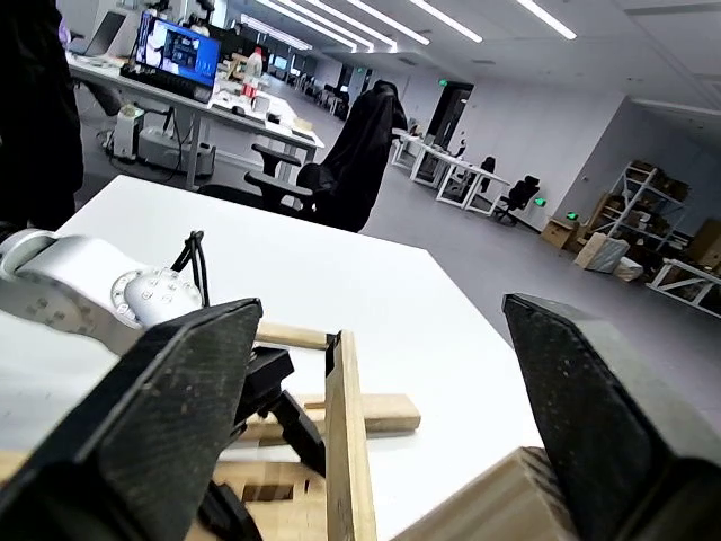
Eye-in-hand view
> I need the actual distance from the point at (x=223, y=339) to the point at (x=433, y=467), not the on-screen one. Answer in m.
About 0.296 m.
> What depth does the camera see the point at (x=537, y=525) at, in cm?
6.2 cm from the camera.
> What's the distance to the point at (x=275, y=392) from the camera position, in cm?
Estimated at 23.9 cm.
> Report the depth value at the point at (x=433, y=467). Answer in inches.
Around 12.4 in.
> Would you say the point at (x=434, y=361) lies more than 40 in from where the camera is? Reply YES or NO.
NO
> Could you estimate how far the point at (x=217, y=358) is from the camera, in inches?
Around 2.9 in.
